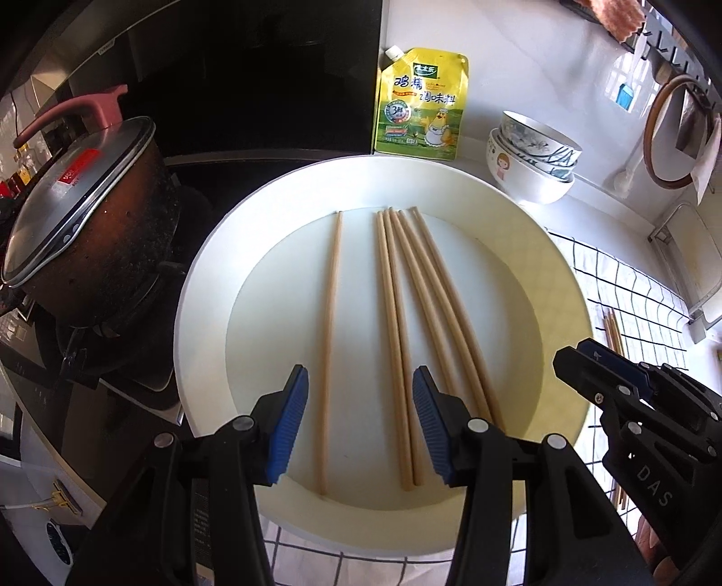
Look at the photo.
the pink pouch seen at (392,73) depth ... can't see any pink pouch
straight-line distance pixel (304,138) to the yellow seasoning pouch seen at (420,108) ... 17 cm
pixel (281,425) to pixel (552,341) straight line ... 22 cm
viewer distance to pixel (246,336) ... 19 cm
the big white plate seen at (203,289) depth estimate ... 16 cm
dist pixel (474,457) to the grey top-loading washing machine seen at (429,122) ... not found
